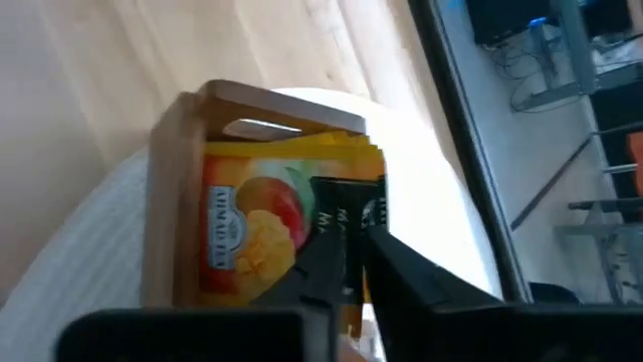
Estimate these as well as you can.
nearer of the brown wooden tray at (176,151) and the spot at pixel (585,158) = the brown wooden tray at (176,151)
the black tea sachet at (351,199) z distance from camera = 12 centimetres
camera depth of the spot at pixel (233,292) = 11 centimetres
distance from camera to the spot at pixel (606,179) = 340 centimetres
